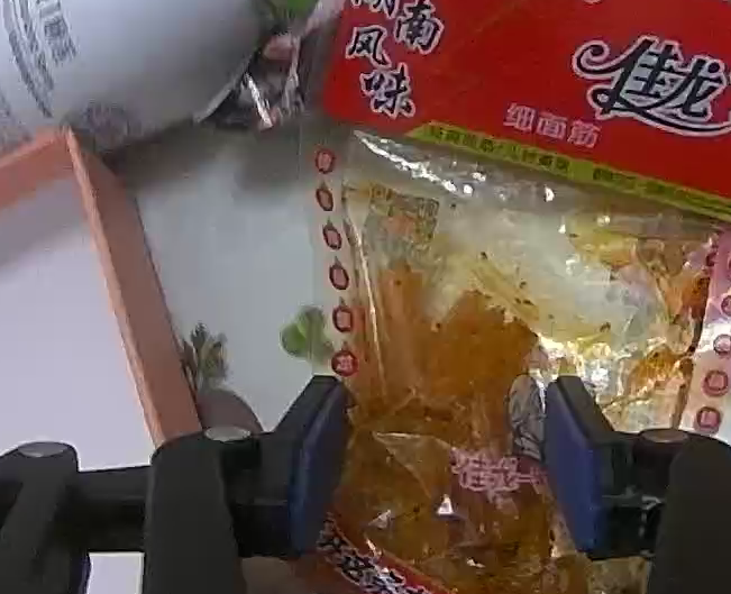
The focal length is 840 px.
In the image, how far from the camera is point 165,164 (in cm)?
22.4

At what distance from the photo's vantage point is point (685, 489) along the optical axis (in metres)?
0.09

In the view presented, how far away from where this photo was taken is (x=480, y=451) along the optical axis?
0.539ft

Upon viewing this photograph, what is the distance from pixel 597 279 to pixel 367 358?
5.3 cm

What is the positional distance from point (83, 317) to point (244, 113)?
0.217ft

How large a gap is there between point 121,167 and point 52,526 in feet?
0.52

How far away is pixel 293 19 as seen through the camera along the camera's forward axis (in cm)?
19.9

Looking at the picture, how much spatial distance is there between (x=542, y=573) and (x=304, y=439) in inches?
2.51

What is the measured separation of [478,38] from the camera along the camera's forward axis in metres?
0.18

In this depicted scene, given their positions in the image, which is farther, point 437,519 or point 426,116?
point 426,116

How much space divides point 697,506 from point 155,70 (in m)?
0.16

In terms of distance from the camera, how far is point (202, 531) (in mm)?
85

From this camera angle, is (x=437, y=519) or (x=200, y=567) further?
(x=437, y=519)

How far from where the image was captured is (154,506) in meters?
0.09

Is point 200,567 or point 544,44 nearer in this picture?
point 200,567

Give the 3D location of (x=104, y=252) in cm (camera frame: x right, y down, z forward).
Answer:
(-5.7, -0.9, 17.9)

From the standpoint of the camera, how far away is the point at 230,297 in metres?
0.21

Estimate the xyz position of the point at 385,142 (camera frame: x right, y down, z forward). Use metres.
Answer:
(0.004, -0.035, 0.190)

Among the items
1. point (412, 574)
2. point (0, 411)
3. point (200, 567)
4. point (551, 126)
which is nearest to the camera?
point (200, 567)

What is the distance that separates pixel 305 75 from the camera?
18.9 centimetres

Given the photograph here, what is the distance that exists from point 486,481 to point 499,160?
70 mm

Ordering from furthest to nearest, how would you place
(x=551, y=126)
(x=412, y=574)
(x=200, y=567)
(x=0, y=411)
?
(x=0, y=411) > (x=551, y=126) > (x=412, y=574) > (x=200, y=567)

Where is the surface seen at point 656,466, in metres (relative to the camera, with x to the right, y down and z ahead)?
(0.038, 0.023, 0.105)
